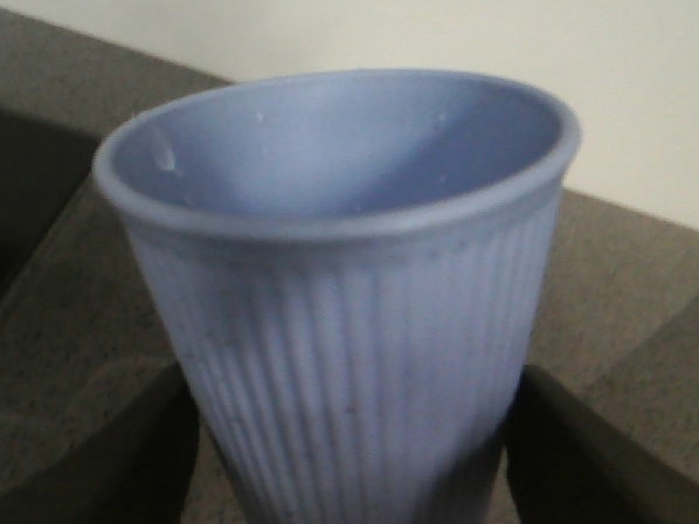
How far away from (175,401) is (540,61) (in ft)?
1.160

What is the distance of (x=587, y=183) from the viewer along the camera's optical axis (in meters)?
0.453

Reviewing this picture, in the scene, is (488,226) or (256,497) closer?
(488,226)

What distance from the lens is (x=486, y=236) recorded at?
0.217 ft

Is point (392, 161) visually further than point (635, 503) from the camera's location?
Yes

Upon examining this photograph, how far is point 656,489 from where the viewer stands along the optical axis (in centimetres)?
7.4

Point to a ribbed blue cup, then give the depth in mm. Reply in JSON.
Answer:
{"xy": [343, 324], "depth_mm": 68}

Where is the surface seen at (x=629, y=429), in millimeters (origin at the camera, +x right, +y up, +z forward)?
(146, -88, 305)

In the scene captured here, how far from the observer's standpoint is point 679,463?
301mm

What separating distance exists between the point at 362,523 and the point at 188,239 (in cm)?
5.7

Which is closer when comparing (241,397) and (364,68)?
(241,397)

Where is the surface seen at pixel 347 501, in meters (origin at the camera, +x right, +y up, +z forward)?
(0.000, -0.037, 0.090)

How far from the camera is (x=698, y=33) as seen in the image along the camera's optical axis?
36.5 centimetres

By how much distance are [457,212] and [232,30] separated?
343 mm

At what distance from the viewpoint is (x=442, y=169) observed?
119 mm

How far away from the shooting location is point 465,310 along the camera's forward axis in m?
0.072

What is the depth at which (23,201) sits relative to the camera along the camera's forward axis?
0.267 m

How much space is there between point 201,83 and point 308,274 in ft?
1.131
